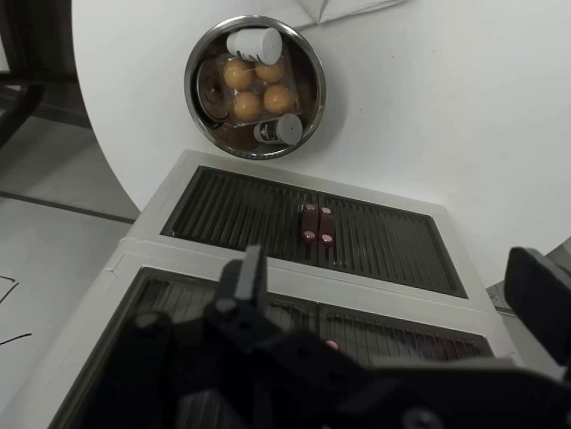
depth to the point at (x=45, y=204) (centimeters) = 103.2
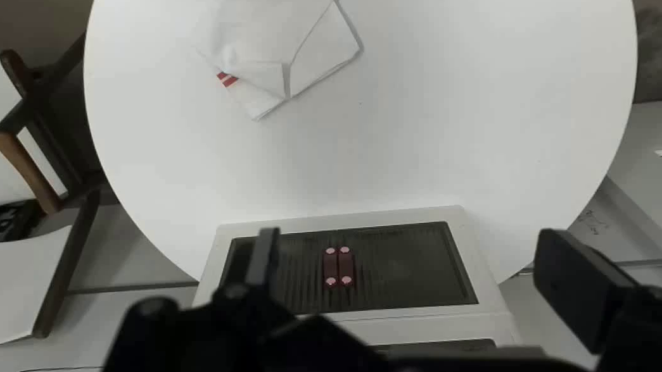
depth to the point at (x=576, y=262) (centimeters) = 14.0
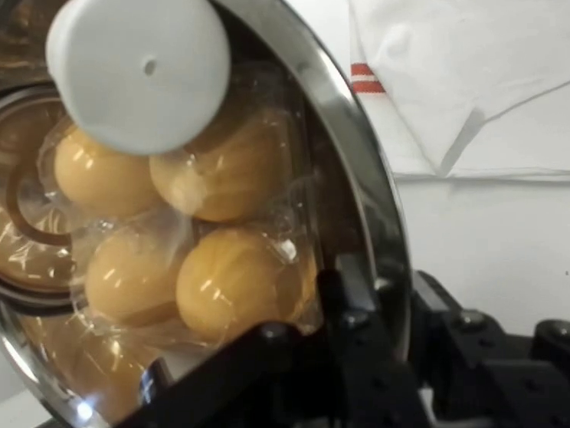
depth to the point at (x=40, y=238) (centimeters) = 23.4
